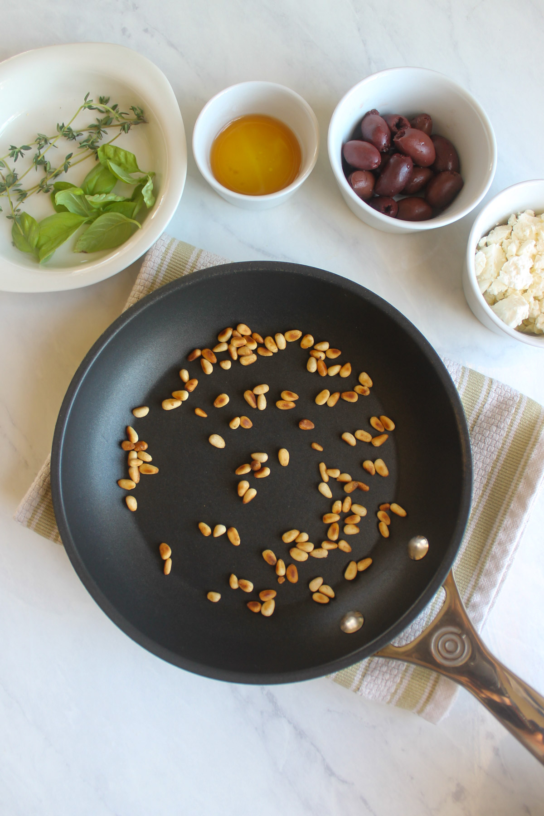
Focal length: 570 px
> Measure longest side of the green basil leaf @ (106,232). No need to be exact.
4 centimeters
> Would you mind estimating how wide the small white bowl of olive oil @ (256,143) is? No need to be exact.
8 centimeters
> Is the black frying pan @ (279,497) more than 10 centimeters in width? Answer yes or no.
yes
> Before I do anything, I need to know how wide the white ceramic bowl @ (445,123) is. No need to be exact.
10 centimeters
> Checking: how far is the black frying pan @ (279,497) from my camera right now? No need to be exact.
36 centimeters
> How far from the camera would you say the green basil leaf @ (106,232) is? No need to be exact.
35 centimeters
